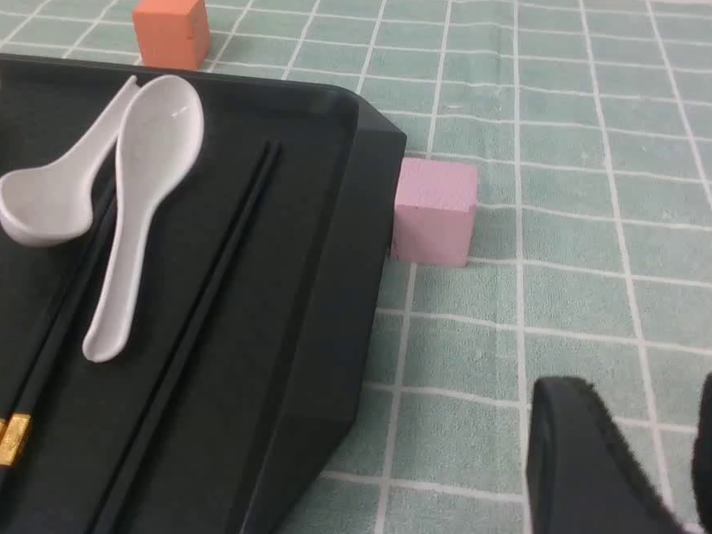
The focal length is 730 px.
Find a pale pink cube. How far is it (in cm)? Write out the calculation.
Pixel: (435, 210)
Opposite edges: (429, 264), (440, 161)
Size in pixels = sqrt((440 - 429)^2 + (264 - 161)^2) = 104 px
Actual size ≈ 4.6 cm
Distance from the camera = focal length * actual size / size in pixels = 730 * 4.6 / 104 = 32.3 cm
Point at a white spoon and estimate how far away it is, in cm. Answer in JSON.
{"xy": [138, 193], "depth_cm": 33.2}
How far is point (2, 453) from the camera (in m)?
0.24
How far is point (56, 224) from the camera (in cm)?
31.2
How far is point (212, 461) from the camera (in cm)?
24.7
